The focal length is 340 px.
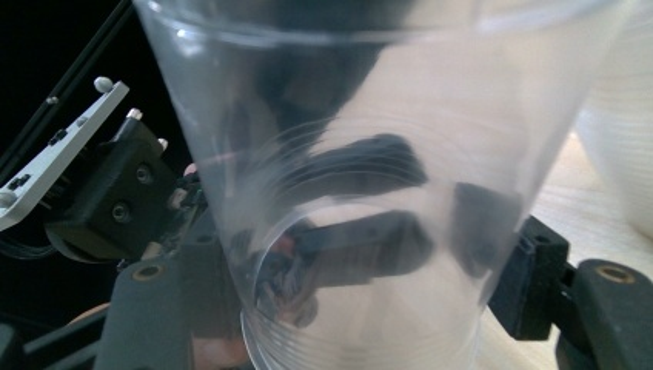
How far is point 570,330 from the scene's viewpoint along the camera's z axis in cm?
6.9

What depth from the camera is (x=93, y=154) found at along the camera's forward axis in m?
0.150

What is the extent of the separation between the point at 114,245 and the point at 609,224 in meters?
0.243

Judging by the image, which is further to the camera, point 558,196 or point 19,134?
point 19,134

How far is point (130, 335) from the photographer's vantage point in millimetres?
51

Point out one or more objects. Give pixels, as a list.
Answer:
- single clear cup [370,154]

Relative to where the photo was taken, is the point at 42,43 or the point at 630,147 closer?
the point at 630,147

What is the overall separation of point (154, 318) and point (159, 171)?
121mm

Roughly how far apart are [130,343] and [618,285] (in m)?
0.084

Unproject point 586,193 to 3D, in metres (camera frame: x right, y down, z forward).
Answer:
(0.153, 0.005, 0.196)

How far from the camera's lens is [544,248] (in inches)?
2.85

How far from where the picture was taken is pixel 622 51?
9.5cm

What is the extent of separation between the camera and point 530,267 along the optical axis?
0.073 meters

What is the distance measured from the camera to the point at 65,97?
0.712 meters

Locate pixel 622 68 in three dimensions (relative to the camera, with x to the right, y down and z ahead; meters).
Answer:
(0.088, -0.034, 0.098)

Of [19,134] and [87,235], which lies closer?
[87,235]

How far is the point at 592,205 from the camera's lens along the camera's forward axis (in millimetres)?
189

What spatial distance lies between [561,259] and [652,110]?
69 mm
